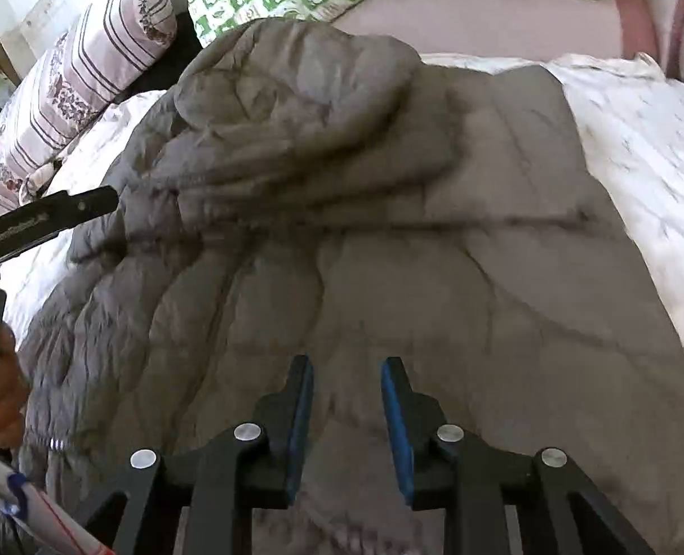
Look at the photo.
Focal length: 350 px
Operator: does point 555,279 sit closer to the lens than point 238,442 does
Robot: no
Operator: I'd like the distance from the camera to point 207,8. [cm]
Robot: roughly 39.9cm
Operator: is point 108,409 closer than 8cm to the camera
Robot: no
